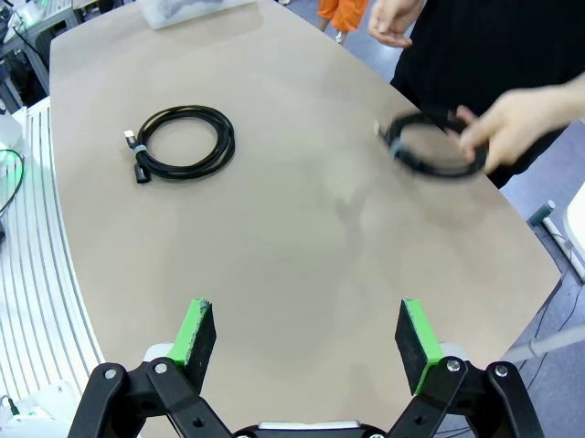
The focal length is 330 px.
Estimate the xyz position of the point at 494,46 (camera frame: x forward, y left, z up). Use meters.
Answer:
(0.431, -0.339, 0.304)

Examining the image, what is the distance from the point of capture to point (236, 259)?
15.27 inches

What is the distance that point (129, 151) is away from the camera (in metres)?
0.463

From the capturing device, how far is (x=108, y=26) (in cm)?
67.5

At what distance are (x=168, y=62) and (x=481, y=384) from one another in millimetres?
697

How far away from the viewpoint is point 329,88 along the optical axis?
54.6 centimetres

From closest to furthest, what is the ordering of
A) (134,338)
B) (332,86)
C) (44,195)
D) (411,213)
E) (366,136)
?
(134,338) → (411,213) → (366,136) → (332,86) → (44,195)

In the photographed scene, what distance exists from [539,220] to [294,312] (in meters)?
1.685

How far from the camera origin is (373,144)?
0.486m

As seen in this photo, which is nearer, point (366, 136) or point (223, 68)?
point (366, 136)

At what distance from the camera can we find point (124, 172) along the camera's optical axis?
1.451 ft

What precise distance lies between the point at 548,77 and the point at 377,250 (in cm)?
42.1

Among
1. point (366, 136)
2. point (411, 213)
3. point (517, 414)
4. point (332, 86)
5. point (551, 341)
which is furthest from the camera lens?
point (551, 341)

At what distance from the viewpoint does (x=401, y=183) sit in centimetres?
45.3

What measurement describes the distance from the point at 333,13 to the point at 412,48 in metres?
1.410

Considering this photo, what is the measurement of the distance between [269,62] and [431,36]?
12.52 inches

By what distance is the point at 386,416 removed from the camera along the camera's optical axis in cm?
30.7

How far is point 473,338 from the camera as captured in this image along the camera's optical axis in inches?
13.80

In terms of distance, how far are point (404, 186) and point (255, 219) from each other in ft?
0.699

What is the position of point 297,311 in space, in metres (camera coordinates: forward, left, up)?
(0.361, -0.003, -0.095)

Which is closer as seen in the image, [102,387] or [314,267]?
[102,387]

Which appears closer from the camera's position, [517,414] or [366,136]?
[517,414]

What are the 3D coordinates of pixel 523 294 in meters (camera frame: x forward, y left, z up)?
(0.378, -0.317, -0.095)
